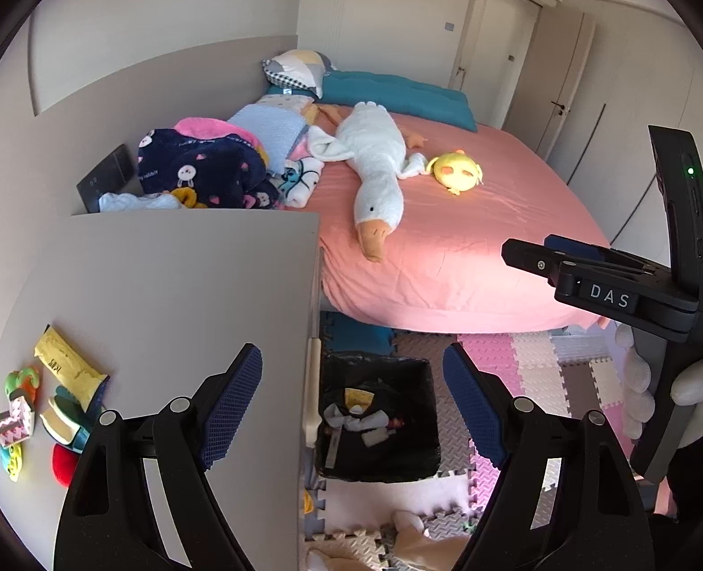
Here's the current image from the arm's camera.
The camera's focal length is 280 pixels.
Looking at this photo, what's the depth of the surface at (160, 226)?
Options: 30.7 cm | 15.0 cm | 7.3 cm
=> 30.7 cm
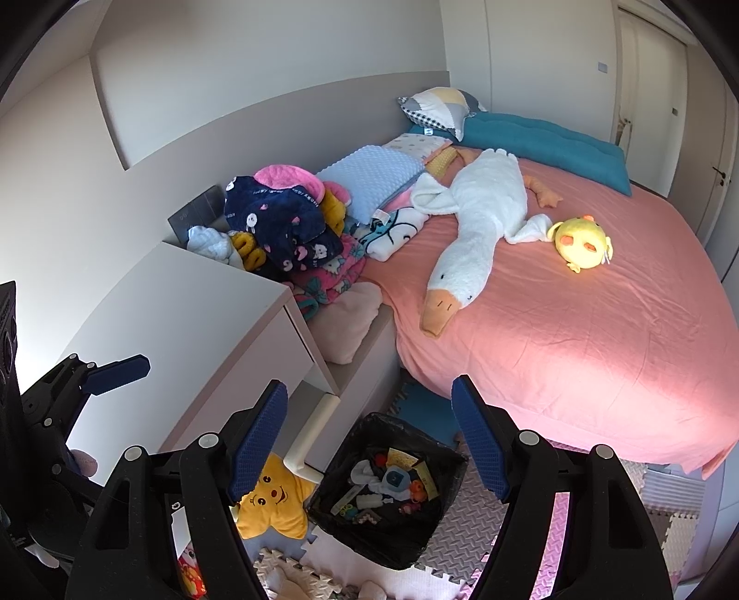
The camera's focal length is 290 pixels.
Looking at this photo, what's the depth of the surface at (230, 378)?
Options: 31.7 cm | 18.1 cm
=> 31.7 cm
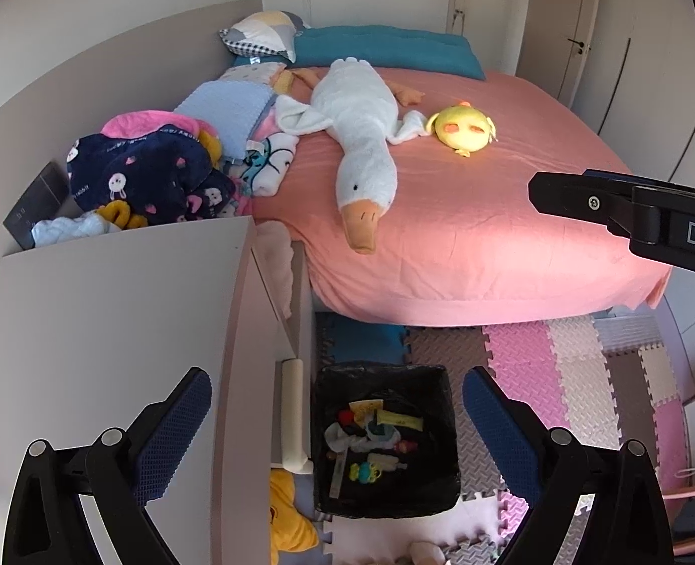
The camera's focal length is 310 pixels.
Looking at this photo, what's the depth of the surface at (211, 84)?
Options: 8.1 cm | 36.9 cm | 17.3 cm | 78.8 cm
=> 78.8 cm
